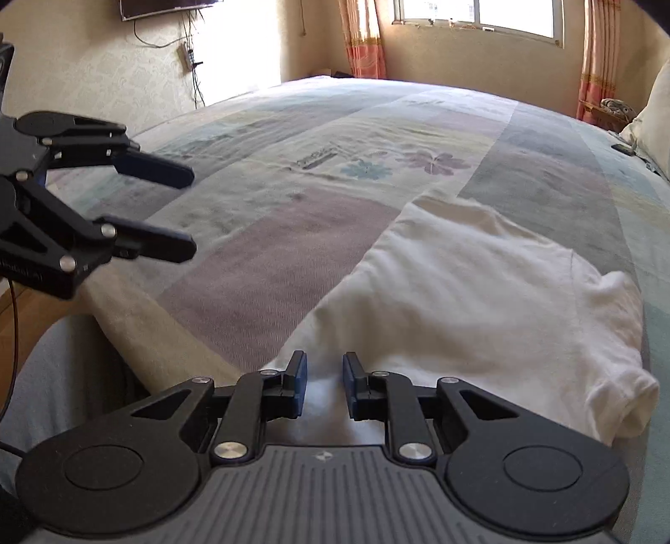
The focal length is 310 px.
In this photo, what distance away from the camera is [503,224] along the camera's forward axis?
0.863 ft

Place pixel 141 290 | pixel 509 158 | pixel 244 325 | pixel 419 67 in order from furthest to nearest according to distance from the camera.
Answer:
pixel 419 67 → pixel 509 158 → pixel 141 290 → pixel 244 325

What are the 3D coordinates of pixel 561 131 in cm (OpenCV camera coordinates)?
(67.4, -42.7, 68.2)

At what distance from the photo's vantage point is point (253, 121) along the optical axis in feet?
2.39

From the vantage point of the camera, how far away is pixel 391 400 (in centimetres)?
7.8

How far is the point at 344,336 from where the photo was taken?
0.17m

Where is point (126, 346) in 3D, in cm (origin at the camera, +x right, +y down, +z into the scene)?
(-17.7, 6.1, 21.9)

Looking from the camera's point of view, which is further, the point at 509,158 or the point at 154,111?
the point at 154,111

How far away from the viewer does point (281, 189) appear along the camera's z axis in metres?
0.39

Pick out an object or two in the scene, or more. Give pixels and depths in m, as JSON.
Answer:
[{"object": "garment", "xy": [481, 302], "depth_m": 0.179}]

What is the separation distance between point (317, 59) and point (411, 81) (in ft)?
2.82

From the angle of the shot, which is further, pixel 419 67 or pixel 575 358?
pixel 419 67

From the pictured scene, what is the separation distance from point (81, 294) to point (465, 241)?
0.39 metres

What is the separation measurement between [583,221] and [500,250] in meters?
0.21

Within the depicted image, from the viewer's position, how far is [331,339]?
0.17 meters

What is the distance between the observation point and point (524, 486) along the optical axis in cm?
4.0

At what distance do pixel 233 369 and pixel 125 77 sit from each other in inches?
74.29

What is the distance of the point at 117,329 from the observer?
0.761 ft
